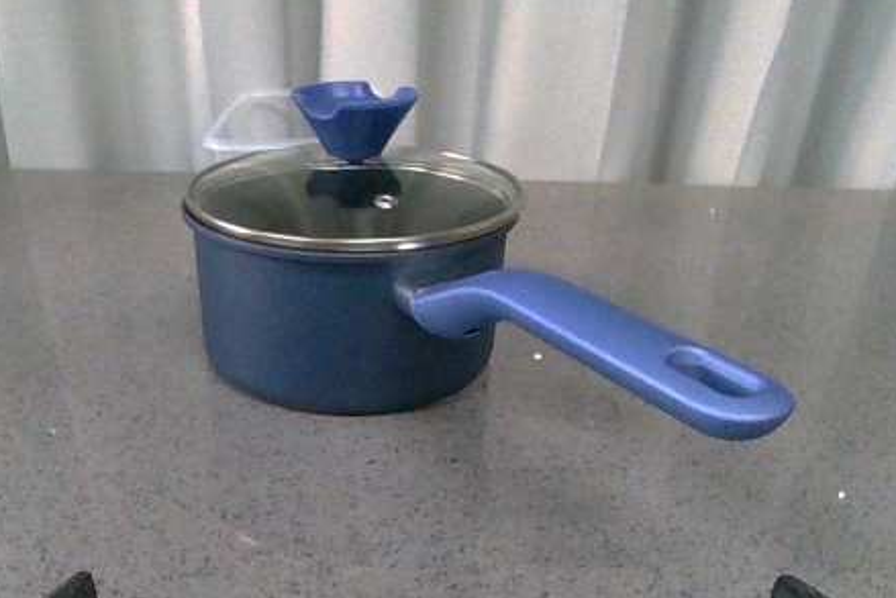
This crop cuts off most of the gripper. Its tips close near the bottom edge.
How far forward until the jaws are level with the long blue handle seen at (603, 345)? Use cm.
15.0 centimeters
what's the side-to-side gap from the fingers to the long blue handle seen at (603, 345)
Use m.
right: 0.069 meters
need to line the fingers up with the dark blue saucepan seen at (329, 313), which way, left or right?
left
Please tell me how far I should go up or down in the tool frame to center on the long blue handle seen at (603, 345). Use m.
down: 0.037 meters
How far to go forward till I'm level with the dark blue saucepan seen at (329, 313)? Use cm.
25.9 centimeters
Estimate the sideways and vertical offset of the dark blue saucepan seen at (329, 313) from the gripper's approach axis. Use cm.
left: 1.8 centimeters, down: 7.2 centimeters
